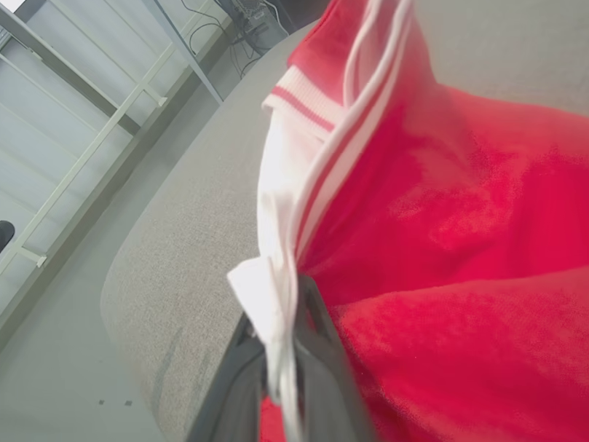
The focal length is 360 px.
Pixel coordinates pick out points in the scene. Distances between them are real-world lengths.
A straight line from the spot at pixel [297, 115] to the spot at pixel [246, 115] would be 32.8 centimetres long.
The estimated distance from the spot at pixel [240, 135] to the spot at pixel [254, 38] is 107.5 centimetres.
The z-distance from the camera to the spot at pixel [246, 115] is 43.5 centimetres.
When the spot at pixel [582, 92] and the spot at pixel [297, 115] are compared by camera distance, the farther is the spot at pixel [582, 92].
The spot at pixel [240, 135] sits 41.3 centimetres from the camera.
